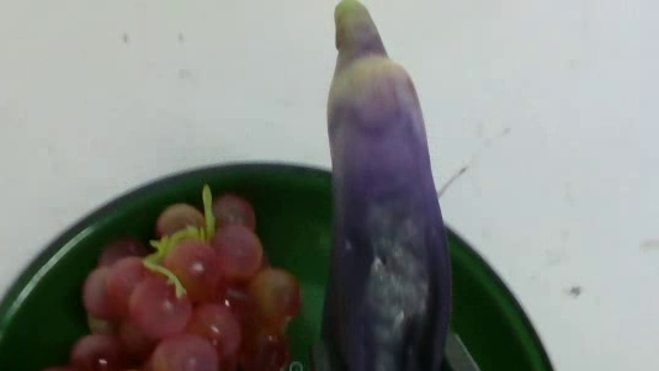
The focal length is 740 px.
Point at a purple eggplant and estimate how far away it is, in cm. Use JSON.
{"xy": [389, 286], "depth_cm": 16.7}
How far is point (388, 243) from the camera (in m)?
0.168
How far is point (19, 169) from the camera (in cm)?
32.0
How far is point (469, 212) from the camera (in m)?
0.325
